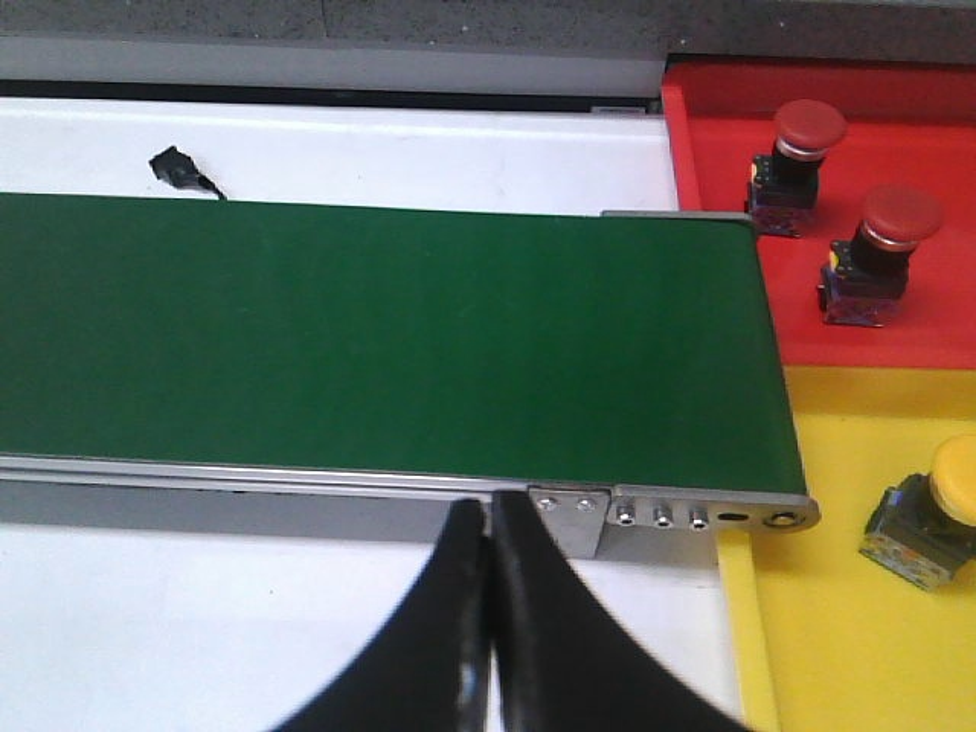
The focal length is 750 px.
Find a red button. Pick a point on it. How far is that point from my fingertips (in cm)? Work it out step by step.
Where the fingertips would meet: pixel (502, 554), depth ≈ 11.7 cm
Red button: pixel (812, 125), depth ≈ 41.0 cm
Ahead = object depth − fingertip depth = 41.0 − 11.7 = 29.3 cm
Right of the fingertips ≈ 17.5 cm
Down from the fingertips ≈ -15.2 cm
Distance = √(ahead² + right² + down²) = √(29.3² + 17.5² + (-15.2)²) = 37.4 cm
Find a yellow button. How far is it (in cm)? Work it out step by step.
Location: (953, 465)
Opposite edges: (953, 438), (953, 517)
Span in pixels = 517 − 438 = 79 px
True span ≈ 3.1 cm
Distance from the camera = focal length × true span / span in pixels = 750 × 3.1 / 79 = 29.4 cm
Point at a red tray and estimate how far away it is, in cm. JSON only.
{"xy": [909, 115], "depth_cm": 51.6}
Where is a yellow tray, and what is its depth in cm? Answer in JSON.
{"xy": [845, 647], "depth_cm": 32.2}
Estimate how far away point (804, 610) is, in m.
0.331
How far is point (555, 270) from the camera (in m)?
0.356
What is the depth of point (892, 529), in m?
0.323
